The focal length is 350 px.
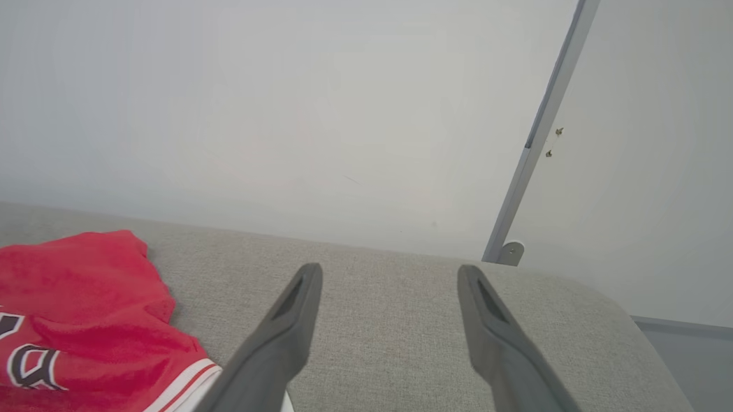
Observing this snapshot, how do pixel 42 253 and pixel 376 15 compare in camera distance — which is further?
pixel 376 15

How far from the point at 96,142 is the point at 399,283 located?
1.623 feet

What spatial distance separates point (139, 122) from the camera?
1.655 ft

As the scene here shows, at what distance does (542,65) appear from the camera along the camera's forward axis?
1.407 ft

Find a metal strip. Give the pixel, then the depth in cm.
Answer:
[546,123], 50.2 cm

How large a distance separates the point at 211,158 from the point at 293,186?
0.13m

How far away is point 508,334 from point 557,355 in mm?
299

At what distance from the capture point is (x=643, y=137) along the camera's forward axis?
0.51m

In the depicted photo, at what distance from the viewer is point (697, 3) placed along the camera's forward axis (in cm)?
40.7

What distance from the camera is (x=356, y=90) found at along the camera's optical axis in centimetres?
46.0

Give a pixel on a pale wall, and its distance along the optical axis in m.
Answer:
(253,89), 0.469 m

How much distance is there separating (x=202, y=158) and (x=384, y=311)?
0.37 m

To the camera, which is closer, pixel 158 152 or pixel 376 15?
pixel 376 15

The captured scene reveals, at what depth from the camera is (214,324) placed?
30.1 cm

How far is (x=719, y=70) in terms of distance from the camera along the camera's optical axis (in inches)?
17.65

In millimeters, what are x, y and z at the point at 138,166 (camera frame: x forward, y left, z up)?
(544, 348, 60)

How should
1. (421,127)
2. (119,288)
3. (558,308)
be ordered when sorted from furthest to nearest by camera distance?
(421,127) → (558,308) → (119,288)

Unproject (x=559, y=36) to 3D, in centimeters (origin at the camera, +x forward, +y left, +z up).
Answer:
(40.9, -23.4, 20.6)

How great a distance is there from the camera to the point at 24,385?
0.698 feet
